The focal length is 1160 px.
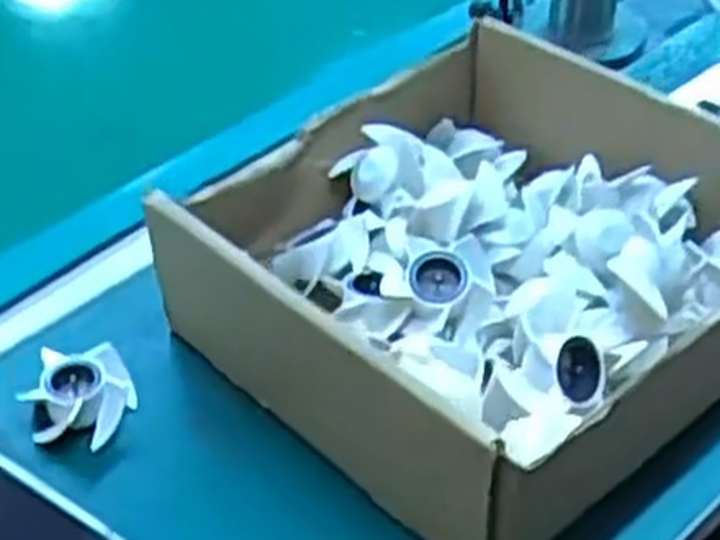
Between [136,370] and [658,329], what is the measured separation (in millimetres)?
204

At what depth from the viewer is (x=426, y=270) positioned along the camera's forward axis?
0.465 meters

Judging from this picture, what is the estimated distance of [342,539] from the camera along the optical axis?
417 millimetres

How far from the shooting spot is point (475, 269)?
1.567ft

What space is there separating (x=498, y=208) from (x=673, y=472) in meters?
0.124

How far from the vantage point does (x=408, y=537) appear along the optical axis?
1.346 ft

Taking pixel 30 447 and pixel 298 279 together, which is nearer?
pixel 30 447

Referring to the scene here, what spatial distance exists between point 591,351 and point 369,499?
95 millimetres

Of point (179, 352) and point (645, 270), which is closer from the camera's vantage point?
point (645, 270)

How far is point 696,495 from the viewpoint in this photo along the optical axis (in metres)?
0.431

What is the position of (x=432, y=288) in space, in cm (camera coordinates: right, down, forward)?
(2.8, 0.8, 46.4)

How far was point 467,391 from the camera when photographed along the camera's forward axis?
41.5cm

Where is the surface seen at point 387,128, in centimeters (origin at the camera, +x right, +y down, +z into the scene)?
(1.2, -6.3, 52.5)

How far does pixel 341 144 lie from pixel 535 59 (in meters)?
0.092

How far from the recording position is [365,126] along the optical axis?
0.523 m

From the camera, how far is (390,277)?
1.584 ft

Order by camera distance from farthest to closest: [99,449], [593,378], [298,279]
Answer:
[298,279], [99,449], [593,378]

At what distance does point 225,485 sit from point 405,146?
17.5cm

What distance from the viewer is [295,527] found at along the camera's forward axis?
42.4cm

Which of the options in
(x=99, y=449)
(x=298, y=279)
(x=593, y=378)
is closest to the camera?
(x=593, y=378)

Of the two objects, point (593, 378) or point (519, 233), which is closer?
point (593, 378)

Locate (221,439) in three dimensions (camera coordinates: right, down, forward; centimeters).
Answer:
(-5.5, 6.7, 45.8)

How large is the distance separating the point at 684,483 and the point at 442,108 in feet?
0.653
